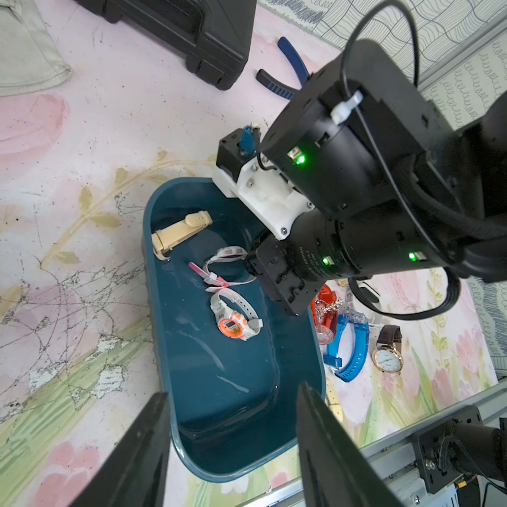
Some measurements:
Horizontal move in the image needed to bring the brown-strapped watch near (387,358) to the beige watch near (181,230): left.
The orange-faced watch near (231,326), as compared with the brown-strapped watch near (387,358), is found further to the left in the image.
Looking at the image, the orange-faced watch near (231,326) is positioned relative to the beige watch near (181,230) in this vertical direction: down.
